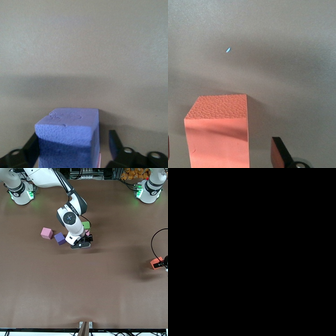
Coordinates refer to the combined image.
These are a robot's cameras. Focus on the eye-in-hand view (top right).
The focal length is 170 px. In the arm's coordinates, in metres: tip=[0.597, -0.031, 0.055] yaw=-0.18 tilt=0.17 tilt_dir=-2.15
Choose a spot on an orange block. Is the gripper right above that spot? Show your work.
Orange block: at (217, 138)
Spot straight below the gripper: (220, 145)
Offset right in the picture ≈ -0.003 m
Offset up in the picture ≈ 0.007 m
Picture right, in the arm's axes = (cos(yaw), sin(yaw)) = (cos(-0.18), sin(-0.18)) = (0.984, -0.179)
Picture up, in the arm's axes = (-sin(yaw), cos(yaw)) = (0.179, 0.984)
Move = offset right × picture right + offset up × picture up = -0.003 × (0.984, -0.179) + 0.007 × (0.179, 0.984) = (-0.002, 0.007) m
New position = tip + move = (0.597, -0.031) + (-0.002, 0.007) = (0.595, -0.024) m
Length of the move = √((-0.002)² + 0.007²) = 0.007 m
Lined up (within 0.02 m)? 0.007 < 0.02, so yes
